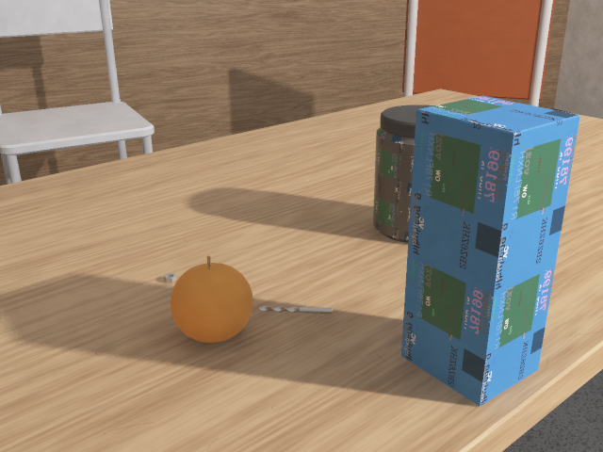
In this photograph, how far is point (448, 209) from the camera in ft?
1.32

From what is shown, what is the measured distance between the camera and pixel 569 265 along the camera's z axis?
1.999 ft

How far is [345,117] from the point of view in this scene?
1.15 meters

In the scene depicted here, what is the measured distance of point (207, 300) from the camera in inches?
18.26

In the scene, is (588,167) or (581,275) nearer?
(581,275)

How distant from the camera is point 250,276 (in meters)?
0.59

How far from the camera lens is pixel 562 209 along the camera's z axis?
0.41 m

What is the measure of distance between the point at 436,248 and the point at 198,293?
0.17 m

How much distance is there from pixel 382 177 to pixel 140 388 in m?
0.32

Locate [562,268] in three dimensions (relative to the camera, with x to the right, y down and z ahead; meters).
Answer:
(0.245, 0.040, 0.602)

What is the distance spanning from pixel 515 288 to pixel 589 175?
515mm

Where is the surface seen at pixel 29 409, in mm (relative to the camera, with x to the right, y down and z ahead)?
(-180, 122, 426)

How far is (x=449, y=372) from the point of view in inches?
17.23

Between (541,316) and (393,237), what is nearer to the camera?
(541,316)

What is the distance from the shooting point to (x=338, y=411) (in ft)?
1.38

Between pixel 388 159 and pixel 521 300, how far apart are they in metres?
0.25

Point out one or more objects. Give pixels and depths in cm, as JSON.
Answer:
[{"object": "box", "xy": [484, 239], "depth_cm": 38.4}]

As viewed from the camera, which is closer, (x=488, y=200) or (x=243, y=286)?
(x=488, y=200)
